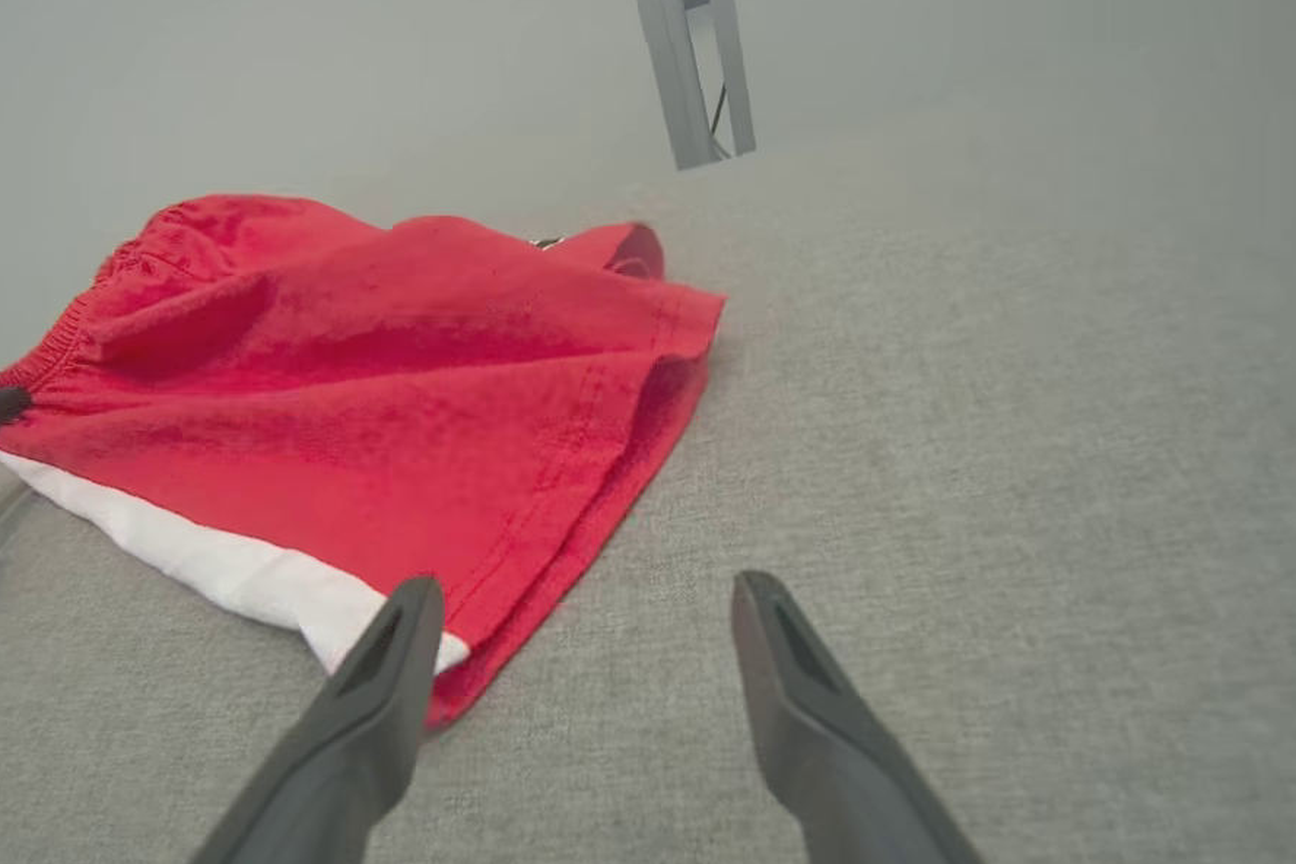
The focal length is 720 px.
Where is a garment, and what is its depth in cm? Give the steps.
Position in the image: (355, 406)
Endpoints: (202, 591), (450, 218)
Size in the image = √((450 − 202)² + (591 − 218)²) = 448 px
True size ≈ 13.5 cm
Depth = focal length × true size / size in the image = 720 × 13.5 / 448 = 21.7 cm
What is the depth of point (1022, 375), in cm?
17.1
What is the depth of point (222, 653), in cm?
19.2
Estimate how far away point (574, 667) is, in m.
0.15
